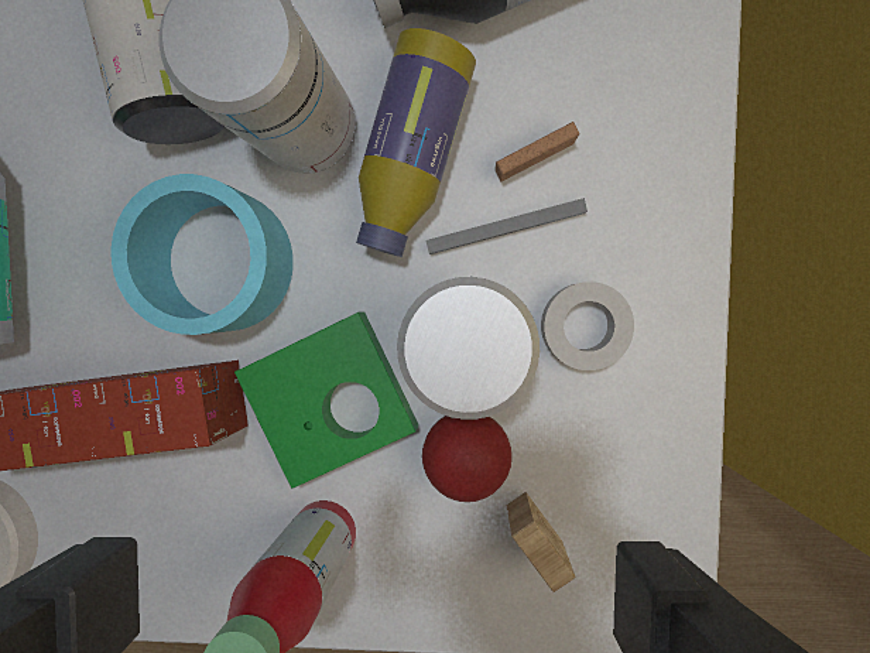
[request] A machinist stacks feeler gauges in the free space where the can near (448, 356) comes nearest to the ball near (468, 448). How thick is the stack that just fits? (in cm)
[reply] 1.3
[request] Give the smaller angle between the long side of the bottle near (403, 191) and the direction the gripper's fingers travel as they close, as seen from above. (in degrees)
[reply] 74
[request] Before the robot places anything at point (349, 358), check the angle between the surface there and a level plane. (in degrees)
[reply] 0
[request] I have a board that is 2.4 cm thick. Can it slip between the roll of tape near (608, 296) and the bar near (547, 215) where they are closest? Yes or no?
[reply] yes
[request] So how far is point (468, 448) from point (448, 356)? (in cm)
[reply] 9.1
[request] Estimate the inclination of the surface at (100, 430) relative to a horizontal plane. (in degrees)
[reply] 0
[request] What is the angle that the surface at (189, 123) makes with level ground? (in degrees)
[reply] 90
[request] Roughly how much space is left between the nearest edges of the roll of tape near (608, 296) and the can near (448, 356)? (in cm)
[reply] 1.5
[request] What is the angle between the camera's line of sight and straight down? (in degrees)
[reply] 5
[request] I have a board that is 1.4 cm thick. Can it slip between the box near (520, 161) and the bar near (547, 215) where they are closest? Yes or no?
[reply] yes
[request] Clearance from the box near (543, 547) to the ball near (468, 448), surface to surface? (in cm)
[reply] 2.1
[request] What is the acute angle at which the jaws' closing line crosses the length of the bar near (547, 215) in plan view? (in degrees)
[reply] 15
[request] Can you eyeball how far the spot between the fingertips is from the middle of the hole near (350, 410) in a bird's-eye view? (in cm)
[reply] 6.7
